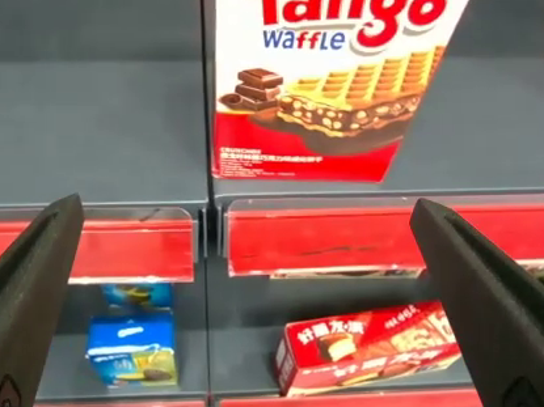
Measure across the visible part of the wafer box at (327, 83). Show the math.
Actual span ≈ 9.6 cm
Endpoints: (215, 81), (427, 85)
Span in the image = √((427 - 215)² + (85 - 81)²) = 212 px
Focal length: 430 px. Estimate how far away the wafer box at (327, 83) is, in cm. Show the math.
Distance = focal length · actual span / span in the image = 430 · 9.6 / 212 = 19.5 cm
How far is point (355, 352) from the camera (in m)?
0.489
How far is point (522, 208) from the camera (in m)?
0.240
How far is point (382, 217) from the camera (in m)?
0.239
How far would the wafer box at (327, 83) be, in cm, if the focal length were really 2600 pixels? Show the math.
Distance = focal length · actual span / span in the image = 2600 · 9.6 / 212 = 117.7 cm
